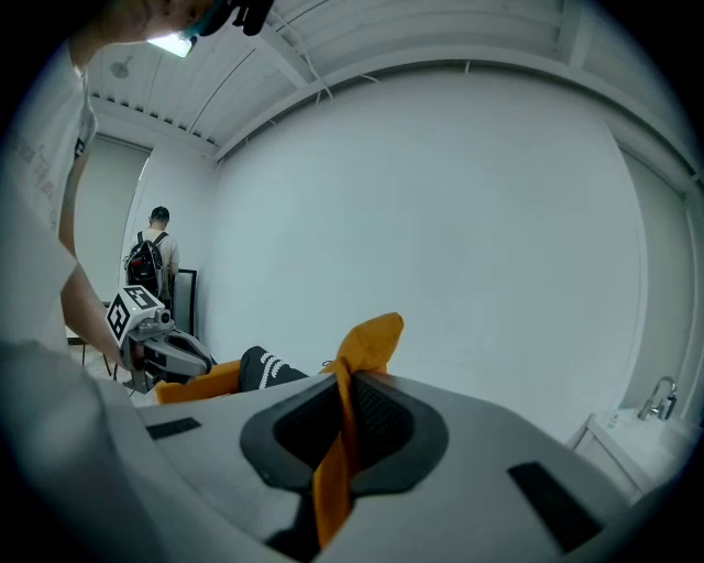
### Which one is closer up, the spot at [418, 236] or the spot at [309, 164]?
the spot at [418, 236]

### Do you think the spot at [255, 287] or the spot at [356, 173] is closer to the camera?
the spot at [356, 173]

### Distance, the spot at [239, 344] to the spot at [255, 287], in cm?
approx. 52.1 cm

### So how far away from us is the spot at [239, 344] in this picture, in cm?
approx. 114.7 cm

